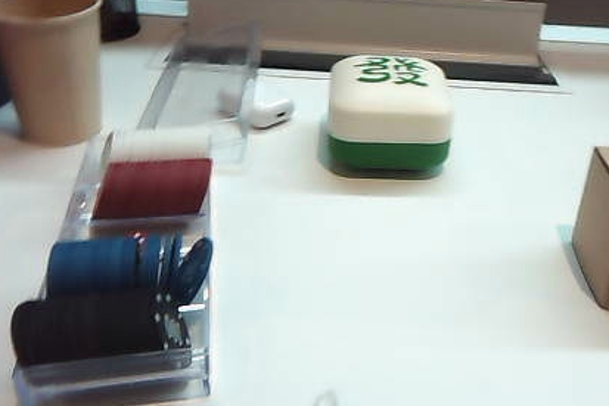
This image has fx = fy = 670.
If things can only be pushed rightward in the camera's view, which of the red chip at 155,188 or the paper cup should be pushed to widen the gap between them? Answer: the red chip
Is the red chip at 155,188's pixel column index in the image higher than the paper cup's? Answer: yes
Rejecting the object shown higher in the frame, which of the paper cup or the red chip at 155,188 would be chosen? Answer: the red chip
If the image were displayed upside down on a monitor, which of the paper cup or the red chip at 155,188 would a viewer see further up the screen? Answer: the red chip
